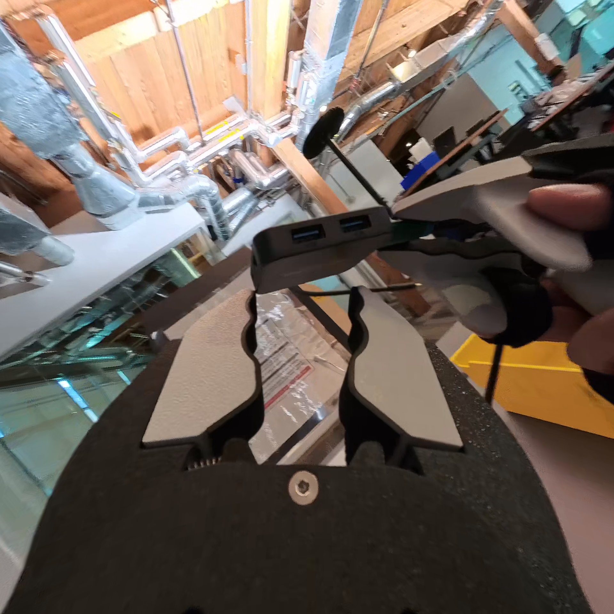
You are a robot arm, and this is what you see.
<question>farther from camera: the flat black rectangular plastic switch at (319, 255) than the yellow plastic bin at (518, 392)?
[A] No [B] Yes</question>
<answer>A</answer>
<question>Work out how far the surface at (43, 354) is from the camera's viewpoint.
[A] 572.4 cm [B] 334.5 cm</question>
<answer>B</answer>
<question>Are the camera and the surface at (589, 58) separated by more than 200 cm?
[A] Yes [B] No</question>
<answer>A</answer>
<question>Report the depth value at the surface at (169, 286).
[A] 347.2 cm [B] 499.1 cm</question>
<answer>B</answer>
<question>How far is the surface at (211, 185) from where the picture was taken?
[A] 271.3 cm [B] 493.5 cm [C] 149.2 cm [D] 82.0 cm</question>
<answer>A</answer>
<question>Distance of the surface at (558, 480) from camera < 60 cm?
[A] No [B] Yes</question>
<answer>B</answer>
